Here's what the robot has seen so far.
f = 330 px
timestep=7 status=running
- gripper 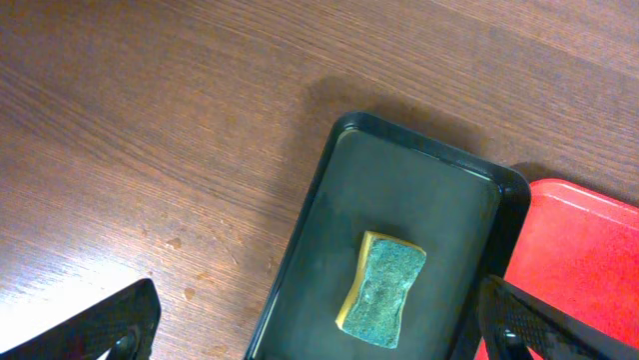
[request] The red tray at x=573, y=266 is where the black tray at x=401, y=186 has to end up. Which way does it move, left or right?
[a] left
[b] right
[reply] [b]
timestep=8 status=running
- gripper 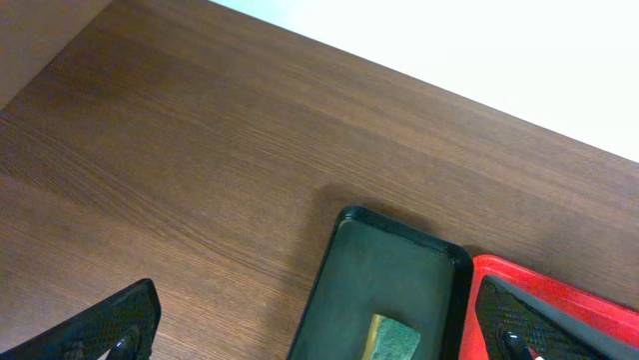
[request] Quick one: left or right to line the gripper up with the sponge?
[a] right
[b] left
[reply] [a]
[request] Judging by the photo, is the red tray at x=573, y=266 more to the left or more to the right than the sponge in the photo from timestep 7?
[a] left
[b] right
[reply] [b]
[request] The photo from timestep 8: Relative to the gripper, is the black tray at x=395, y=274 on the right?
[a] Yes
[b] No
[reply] [a]
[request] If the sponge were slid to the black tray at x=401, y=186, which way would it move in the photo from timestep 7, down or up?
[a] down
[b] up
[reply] [b]
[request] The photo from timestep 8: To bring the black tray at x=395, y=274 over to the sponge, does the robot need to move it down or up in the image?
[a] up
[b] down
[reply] [b]
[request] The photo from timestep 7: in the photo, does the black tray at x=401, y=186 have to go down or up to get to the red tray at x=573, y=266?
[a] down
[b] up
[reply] [a]
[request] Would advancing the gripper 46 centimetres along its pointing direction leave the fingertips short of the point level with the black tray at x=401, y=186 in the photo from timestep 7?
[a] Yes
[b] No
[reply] [b]
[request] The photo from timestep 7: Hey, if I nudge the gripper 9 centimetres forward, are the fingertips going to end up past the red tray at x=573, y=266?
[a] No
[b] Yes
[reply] [a]
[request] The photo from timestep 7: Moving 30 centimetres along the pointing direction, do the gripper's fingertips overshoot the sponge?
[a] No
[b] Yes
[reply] [b]
